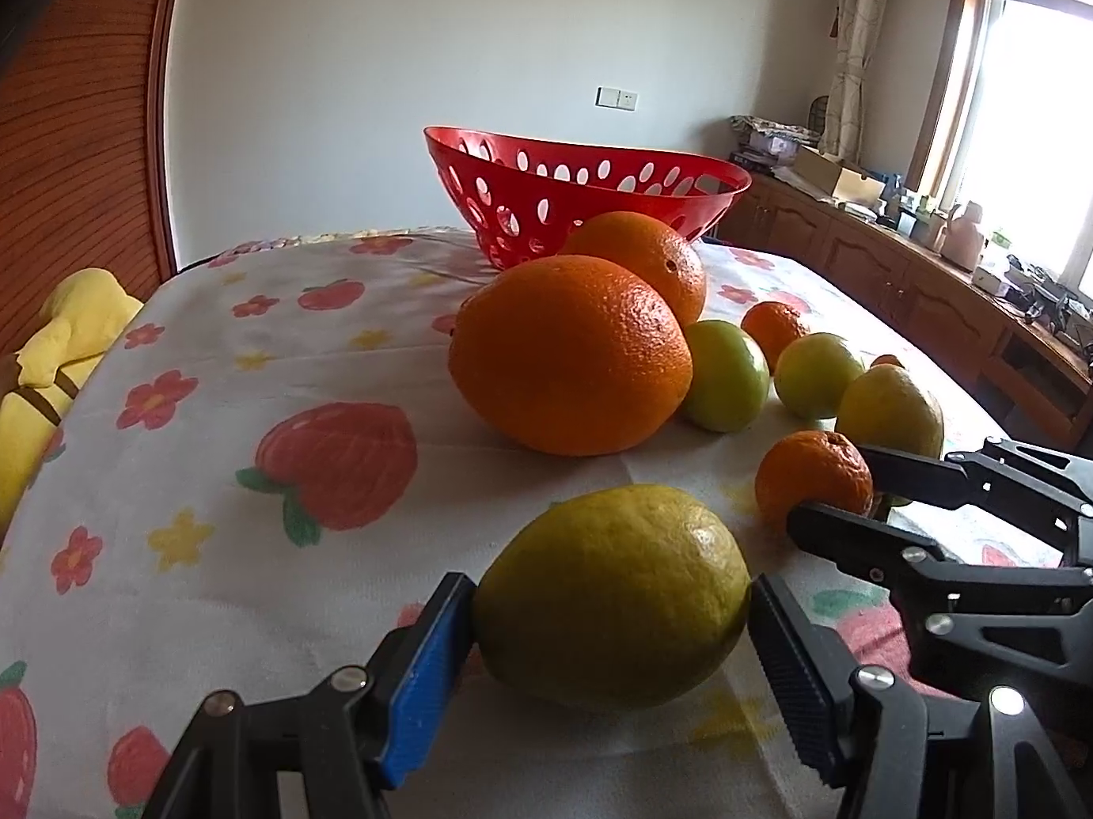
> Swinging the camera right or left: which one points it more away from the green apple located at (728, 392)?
Left
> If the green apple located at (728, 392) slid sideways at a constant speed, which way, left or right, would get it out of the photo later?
Left
